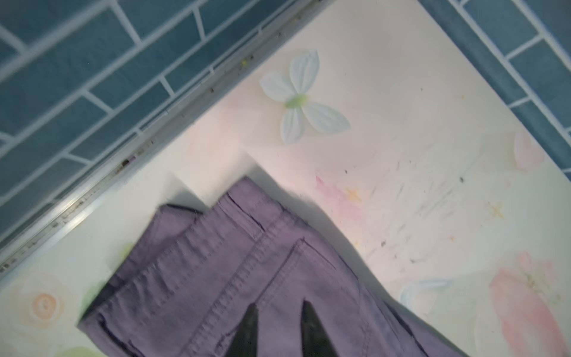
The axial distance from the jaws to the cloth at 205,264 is 0.08 m.
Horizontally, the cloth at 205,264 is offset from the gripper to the left.
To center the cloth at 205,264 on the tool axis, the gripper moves 0.07 m to the left and 0.07 m down.
